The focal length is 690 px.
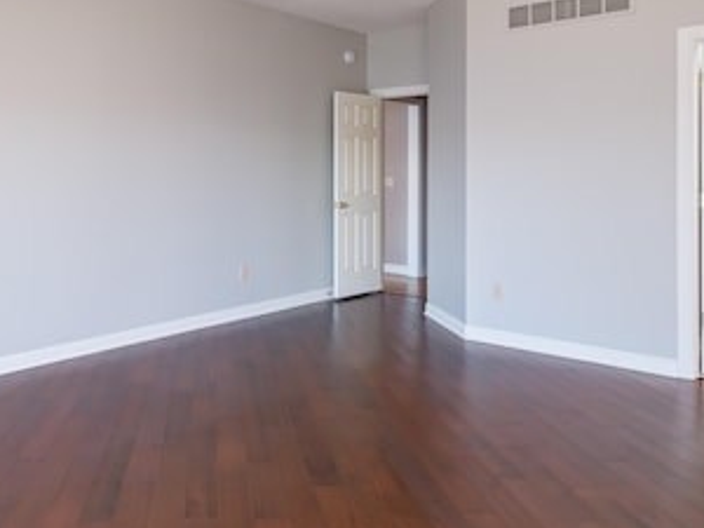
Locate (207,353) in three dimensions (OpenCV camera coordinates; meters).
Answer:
(-1.02, 0.62, 4.77)

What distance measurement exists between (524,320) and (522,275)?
32 centimetres

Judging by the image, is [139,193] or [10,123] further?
[139,193]

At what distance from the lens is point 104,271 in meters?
4.61

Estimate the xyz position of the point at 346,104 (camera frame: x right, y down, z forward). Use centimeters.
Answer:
(-9, -157, 676)

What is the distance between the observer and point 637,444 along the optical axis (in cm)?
357

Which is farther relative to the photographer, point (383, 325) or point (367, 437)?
point (383, 325)

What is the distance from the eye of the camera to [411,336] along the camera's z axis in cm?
556

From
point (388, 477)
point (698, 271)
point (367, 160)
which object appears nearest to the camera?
point (388, 477)

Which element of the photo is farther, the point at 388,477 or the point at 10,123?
the point at 10,123

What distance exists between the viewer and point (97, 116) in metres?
4.45

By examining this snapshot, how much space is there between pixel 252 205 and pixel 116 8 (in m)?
2.03

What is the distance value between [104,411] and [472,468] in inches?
71.3

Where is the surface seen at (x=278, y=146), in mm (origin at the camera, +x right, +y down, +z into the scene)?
(-682, -1060, 6115)

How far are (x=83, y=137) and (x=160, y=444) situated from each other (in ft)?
7.50

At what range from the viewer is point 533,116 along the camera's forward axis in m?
5.10

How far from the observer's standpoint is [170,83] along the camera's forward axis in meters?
5.02

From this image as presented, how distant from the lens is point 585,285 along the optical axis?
505cm

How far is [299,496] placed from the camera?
2.73 metres

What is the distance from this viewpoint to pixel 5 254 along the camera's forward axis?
3.94 m

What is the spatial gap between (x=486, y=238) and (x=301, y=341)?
157 centimetres

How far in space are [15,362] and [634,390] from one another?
12.1 ft

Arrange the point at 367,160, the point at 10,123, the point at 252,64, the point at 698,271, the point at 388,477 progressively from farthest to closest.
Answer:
the point at 367,160
the point at 252,64
the point at 698,271
the point at 10,123
the point at 388,477
